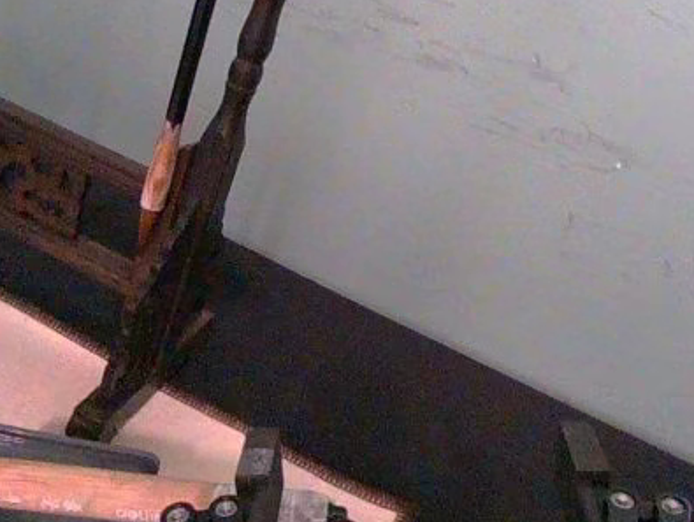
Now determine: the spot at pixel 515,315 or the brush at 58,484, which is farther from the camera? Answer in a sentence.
The spot at pixel 515,315 is further away.
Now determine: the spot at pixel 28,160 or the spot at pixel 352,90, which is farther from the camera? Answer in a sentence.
The spot at pixel 352,90 is further away.
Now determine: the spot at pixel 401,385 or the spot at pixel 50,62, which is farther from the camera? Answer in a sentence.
The spot at pixel 50,62 is further away.
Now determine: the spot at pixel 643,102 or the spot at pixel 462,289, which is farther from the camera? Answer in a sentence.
The spot at pixel 462,289 is further away.
